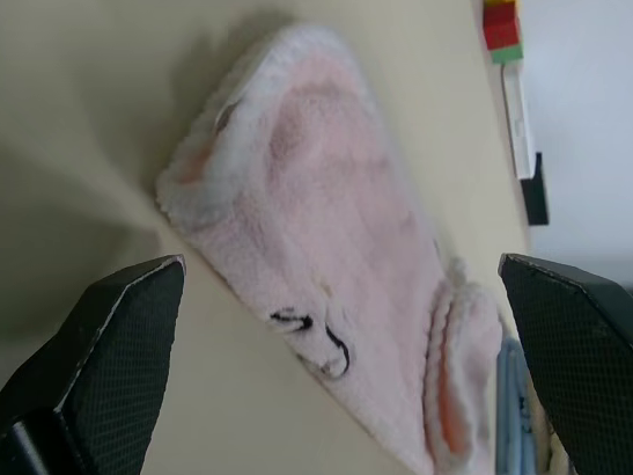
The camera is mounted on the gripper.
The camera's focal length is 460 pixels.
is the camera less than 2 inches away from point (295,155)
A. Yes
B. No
B
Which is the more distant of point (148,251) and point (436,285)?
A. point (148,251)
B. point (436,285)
B
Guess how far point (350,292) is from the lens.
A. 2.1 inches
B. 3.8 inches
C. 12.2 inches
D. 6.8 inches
D
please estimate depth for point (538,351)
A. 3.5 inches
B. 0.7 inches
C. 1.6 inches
A
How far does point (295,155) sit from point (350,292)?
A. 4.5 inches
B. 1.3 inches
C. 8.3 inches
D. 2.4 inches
D
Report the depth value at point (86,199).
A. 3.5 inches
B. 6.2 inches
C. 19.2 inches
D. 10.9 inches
A
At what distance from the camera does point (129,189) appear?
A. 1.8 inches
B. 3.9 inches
B
